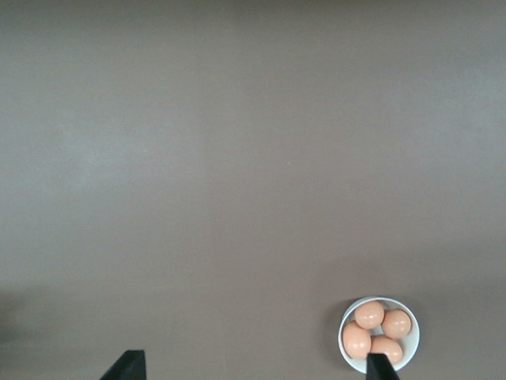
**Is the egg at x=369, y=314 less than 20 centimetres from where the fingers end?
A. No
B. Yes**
A. No

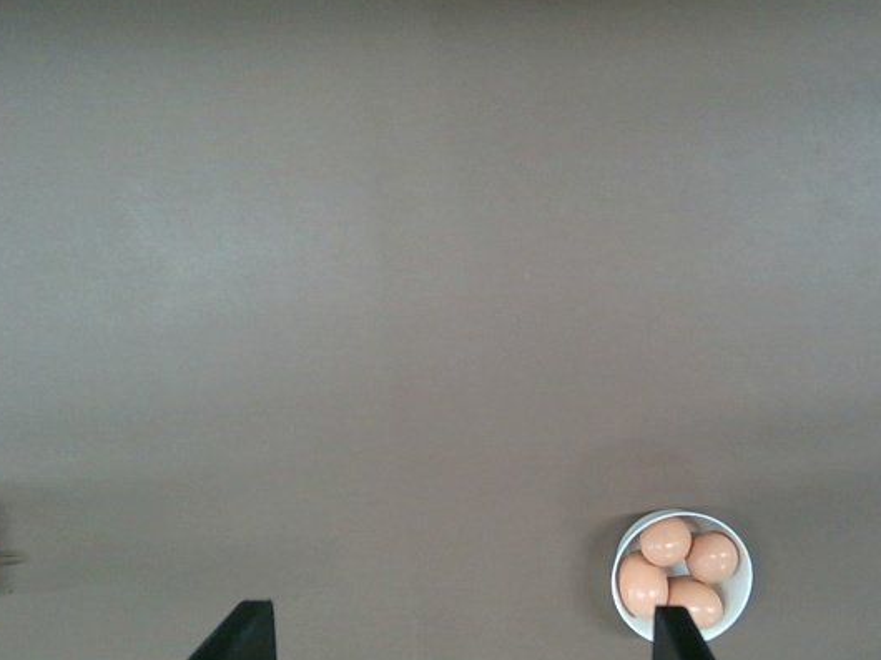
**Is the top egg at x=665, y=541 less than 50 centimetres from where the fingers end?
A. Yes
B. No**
A. Yes

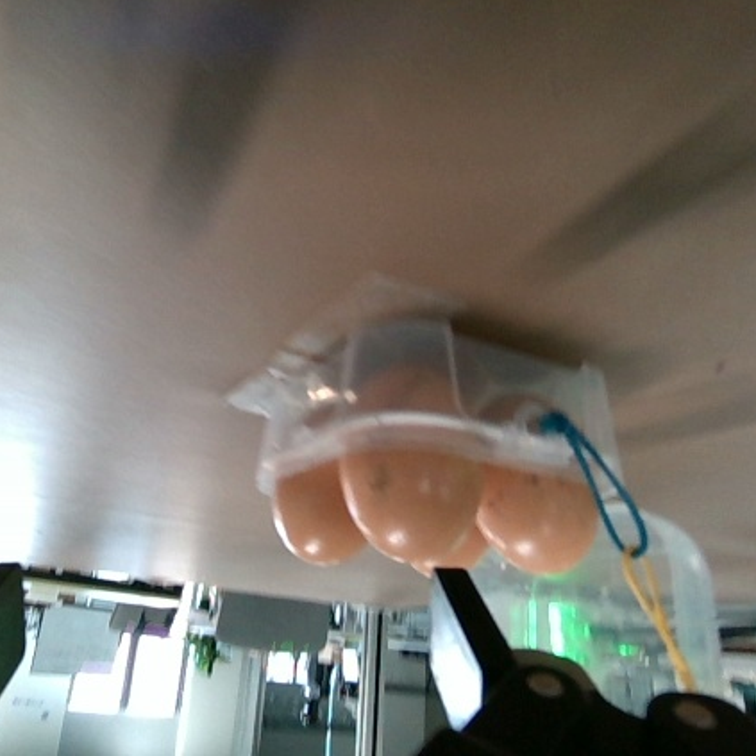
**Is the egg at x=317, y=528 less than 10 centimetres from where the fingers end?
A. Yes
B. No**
A. Yes

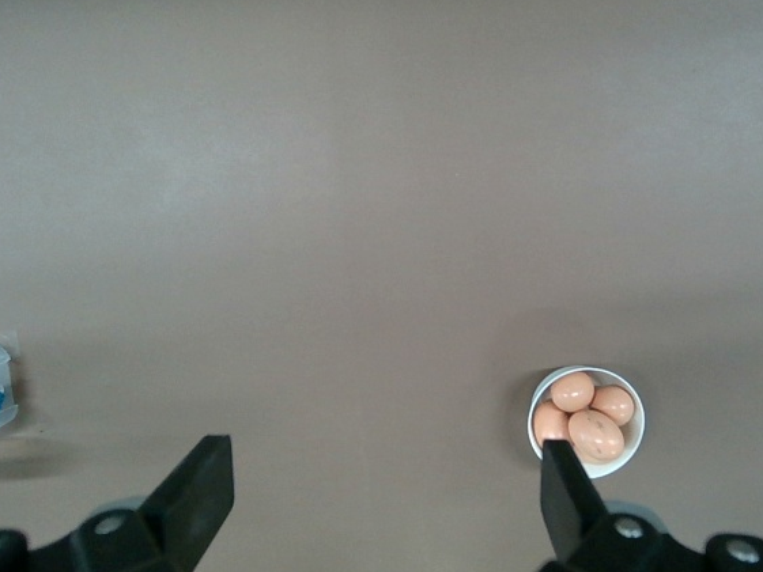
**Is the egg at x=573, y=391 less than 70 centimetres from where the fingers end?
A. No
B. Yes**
B. Yes

